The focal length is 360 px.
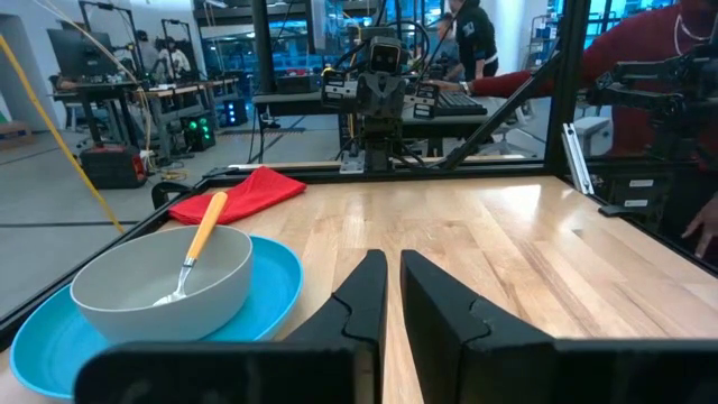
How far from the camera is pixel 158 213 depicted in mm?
617

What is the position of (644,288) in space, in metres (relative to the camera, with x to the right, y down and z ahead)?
(0.305, 0.090, 0.386)

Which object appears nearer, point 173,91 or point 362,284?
point 362,284

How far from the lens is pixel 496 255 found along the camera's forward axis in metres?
0.465

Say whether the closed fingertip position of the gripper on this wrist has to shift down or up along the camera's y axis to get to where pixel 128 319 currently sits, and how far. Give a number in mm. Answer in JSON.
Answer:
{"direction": "down", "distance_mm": 71}

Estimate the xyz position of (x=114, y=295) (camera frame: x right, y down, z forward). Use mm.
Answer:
(-250, 91, 365)

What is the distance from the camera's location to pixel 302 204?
66.5 cm

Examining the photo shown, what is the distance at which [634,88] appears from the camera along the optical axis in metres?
0.814

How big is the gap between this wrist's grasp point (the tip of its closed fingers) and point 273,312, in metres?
0.287

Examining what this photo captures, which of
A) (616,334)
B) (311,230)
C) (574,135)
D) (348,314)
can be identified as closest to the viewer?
(348,314)

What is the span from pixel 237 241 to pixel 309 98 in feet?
2.803

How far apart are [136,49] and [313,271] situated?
4.994 meters

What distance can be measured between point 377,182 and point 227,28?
490.8 cm

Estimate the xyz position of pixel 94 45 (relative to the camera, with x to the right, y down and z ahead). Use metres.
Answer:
(-2.929, -1.759, 3.941)

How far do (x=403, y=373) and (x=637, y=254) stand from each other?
356 millimetres

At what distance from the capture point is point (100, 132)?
14.631 ft

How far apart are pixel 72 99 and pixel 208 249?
15.887 feet

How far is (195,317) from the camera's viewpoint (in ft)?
1.012

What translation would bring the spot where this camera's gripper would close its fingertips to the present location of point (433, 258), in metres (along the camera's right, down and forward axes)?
(0.082, 0.049, 0.357)

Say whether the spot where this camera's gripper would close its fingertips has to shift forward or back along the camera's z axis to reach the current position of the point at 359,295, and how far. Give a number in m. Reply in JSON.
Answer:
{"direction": "back", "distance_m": 0.036}

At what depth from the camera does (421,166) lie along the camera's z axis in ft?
2.585

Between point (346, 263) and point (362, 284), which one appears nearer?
point (362, 284)

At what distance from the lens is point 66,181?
4.137m

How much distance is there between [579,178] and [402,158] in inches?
13.49

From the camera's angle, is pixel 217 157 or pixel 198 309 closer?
pixel 198 309

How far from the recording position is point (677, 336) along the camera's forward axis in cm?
32.0

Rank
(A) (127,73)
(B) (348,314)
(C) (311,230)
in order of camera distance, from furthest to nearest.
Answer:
(A) (127,73) > (C) (311,230) > (B) (348,314)
